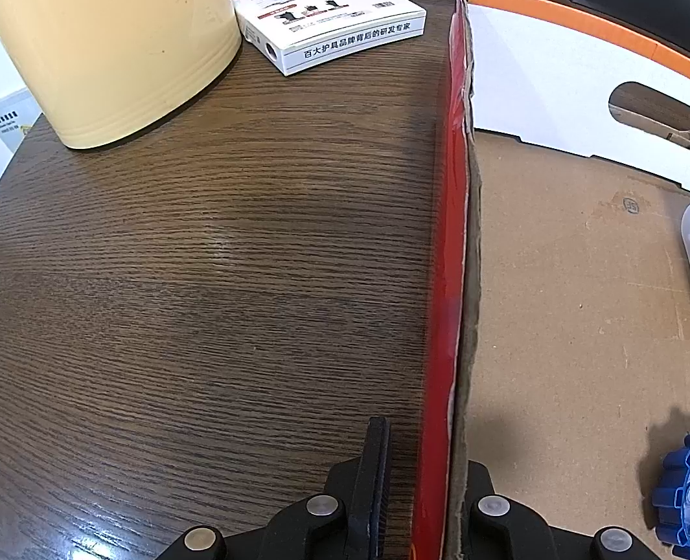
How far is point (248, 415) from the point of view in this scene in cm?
13.0

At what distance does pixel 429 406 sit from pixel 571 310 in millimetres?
100

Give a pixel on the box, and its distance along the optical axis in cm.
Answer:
(456, 276), 7.3 cm

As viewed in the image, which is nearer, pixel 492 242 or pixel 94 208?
pixel 492 242

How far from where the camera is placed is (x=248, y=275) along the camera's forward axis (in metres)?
0.153

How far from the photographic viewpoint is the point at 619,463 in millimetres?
110

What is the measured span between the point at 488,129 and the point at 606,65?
0.216 ft

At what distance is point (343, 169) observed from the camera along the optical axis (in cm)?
17.3

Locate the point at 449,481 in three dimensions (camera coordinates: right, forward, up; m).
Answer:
(0.016, 0.057, -0.032)

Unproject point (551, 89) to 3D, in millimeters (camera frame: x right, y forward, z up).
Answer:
(86, 146, 88)

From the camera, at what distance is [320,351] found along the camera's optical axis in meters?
0.138

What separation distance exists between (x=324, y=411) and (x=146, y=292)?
0.090 m

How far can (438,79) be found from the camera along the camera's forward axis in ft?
0.652

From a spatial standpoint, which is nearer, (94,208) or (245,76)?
(94,208)

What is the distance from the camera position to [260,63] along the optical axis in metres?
0.217

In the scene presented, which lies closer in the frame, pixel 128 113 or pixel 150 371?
pixel 150 371

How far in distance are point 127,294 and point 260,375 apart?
0.073 metres

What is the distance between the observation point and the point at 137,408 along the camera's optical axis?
134 mm
